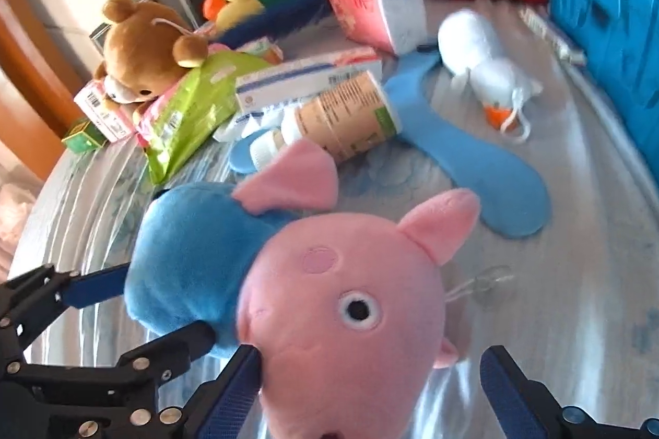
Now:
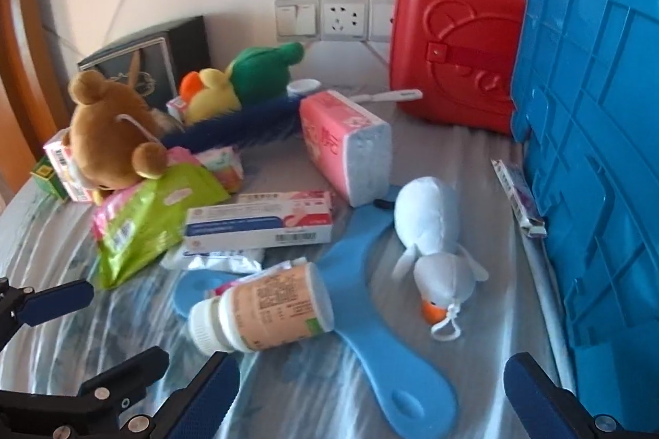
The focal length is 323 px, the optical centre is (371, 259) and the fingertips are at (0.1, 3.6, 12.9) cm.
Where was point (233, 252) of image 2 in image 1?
[287, 102]
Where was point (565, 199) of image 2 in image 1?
out of view
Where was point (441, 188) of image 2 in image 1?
[478, 18]
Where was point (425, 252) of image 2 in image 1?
[477, 64]
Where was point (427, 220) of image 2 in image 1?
[472, 42]
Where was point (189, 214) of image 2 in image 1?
[238, 81]
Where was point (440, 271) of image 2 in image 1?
[496, 67]
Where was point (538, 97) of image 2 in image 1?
out of view
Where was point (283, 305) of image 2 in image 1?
[349, 100]
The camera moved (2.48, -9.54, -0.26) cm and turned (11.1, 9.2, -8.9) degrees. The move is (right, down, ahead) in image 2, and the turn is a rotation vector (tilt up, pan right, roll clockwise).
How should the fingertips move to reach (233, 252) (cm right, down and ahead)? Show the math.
In image 1: (287, 102)
Lens distortion: too large to triangulate
Estimated depth ≈ 27.1 cm
Right of the camera ≈ -12.4 cm
Down from the camera ≈ -0.6 cm
From the fingertips = (right, down, depth) − fingertips = (-12.4, -0.6, 27.1) − (0.1, 3.6, 12.9) = (-12.5, -4.2, 14.2) cm
Between the fingers? no
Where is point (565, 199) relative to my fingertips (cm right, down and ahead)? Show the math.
In image 1: out of view, so can't triangulate
Estimated depth ≈ 19.1 cm
Right of the camera ≈ 13.4 cm
Down from the camera ≈ -4.1 cm
From the fingertips = (right, down, depth) − fingertips = (13.4, -4.1, 19.1) − (0.1, 3.6, 12.9) = (13.3, -7.7, 6.2) cm
Between the fingers? no
